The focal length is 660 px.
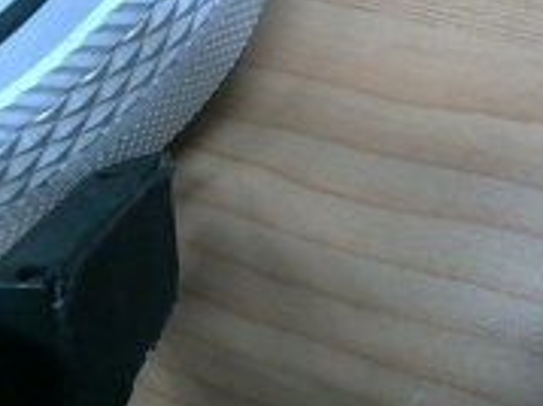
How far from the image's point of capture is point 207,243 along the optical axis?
0.11 metres

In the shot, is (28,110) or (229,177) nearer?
(28,110)

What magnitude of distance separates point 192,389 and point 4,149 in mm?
43

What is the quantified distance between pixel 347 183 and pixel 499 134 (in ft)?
0.09

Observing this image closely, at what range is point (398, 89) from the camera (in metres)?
0.12

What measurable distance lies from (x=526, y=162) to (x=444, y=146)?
1.4 centimetres

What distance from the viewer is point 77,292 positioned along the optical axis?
63 millimetres

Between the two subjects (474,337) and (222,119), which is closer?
(474,337)

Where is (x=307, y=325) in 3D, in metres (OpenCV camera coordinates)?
(0.006, 0.018, 0.100)

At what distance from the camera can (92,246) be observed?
66 mm

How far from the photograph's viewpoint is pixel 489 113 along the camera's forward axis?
0.11 meters

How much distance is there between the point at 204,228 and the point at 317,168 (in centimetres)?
2.1

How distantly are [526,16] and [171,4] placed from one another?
0.07m

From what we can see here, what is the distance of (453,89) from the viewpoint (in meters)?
0.12

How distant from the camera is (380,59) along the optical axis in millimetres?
121

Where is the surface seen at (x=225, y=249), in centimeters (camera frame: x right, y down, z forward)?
(-0.7, 0.7, 10.7)

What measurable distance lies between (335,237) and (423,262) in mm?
15

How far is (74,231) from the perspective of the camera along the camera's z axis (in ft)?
0.22

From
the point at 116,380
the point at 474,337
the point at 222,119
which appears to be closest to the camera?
the point at 116,380

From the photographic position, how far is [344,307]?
101 millimetres

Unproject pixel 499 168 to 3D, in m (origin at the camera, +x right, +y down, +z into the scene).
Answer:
(0.039, -0.006, 0.109)

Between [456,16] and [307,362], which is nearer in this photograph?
[307,362]

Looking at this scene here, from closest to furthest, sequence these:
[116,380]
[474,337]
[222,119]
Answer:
[116,380], [474,337], [222,119]
